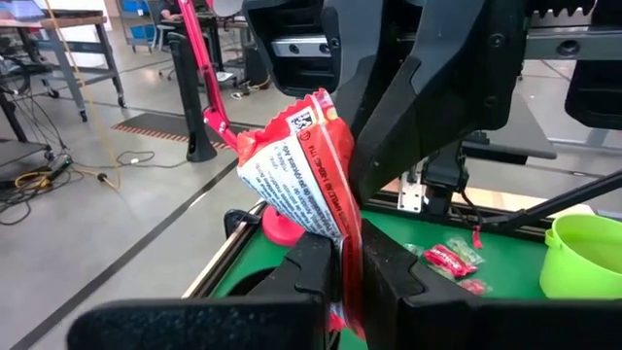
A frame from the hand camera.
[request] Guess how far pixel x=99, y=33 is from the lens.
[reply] Approximately 3.42 m.
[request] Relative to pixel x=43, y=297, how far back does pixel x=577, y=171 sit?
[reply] Pixel x=577, y=171 sits 1.04 m further back.
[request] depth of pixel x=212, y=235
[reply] I'd say 1.91 m.
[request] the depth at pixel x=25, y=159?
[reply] Roughly 2.63 m.
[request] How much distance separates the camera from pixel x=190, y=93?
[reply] 2.46 m, roughly.
